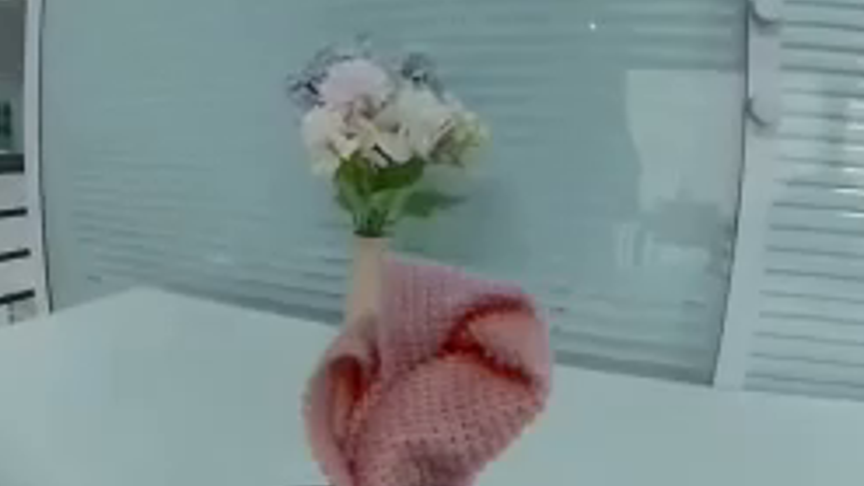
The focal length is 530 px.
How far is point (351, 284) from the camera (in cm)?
53.4
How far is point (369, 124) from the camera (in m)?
0.424
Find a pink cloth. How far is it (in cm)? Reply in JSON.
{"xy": [425, 389], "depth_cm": 10.6}
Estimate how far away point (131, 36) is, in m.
0.741
